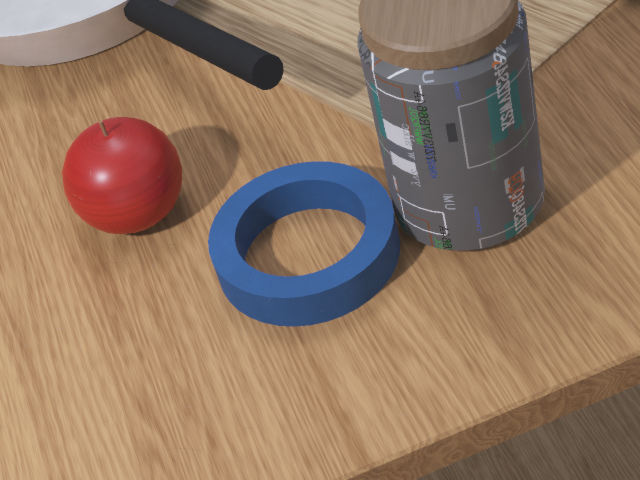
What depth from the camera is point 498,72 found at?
2.222 feet

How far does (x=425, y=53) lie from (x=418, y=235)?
0.134 meters

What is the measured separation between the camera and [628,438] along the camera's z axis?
5.322ft

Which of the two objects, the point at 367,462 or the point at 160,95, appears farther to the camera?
the point at 160,95

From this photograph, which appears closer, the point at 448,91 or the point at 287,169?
the point at 448,91

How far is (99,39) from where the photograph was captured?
3.105 feet

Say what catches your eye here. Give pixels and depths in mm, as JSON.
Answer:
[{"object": "jar", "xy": [454, 117], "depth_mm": 687}]

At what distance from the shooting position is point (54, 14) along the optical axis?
1.000 meters

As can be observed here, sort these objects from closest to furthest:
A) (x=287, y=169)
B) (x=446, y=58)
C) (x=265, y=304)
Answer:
(x=446, y=58) → (x=265, y=304) → (x=287, y=169)

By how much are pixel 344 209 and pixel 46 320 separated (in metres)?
0.186

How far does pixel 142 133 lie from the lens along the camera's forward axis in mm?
796

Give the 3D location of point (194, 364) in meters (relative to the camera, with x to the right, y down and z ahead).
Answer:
(-0.069, 0.068, 0.745)

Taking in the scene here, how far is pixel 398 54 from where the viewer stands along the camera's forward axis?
26.41 inches

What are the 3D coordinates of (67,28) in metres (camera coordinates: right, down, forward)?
(-0.170, -0.143, 0.918)

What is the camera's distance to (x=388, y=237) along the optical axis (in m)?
0.750

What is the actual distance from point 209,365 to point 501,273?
16.8cm

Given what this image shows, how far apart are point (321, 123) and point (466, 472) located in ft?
2.831

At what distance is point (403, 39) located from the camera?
670 mm
